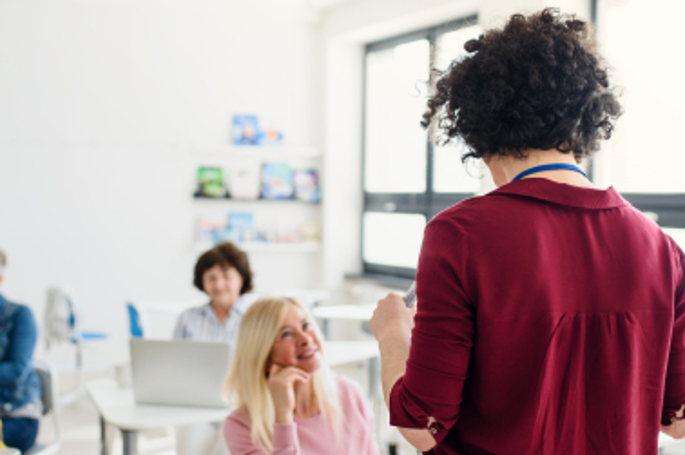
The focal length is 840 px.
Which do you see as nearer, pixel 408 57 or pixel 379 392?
pixel 379 392

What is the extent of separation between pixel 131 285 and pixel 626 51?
4001 mm

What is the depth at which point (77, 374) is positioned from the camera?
5.86 m

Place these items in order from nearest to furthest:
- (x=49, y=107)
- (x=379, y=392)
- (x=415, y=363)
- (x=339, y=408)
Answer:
1. (x=415, y=363)
2. (x=339, y=408)
3. (x=379, y=392)
4. (x=49, y=107)

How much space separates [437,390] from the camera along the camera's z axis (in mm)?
1095

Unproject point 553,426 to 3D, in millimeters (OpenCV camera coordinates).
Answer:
(272, 258, 1098)

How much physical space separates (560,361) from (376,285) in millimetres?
5808

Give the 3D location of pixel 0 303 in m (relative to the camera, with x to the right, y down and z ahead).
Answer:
(-1.37, 0.31, 3.31)

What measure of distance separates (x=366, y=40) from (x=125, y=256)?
2752mm

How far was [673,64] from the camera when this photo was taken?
4665 mm

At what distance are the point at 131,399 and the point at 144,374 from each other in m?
0.15

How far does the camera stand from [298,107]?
24.1 feet

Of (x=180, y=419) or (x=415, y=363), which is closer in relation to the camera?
(x=415, y=363)

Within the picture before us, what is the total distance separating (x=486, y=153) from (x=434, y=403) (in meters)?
0.38

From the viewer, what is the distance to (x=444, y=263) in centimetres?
110

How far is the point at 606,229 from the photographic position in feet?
3.77

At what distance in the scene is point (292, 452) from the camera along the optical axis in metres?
1.93

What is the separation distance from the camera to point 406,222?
690 centimetres

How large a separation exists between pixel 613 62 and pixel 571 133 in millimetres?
167

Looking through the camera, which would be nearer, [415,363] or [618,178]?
[415,363]

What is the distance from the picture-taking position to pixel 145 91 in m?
6.66

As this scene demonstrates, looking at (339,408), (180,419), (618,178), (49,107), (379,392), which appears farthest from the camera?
(49,107)

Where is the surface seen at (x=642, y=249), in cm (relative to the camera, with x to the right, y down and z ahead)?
(41, 3, 116)
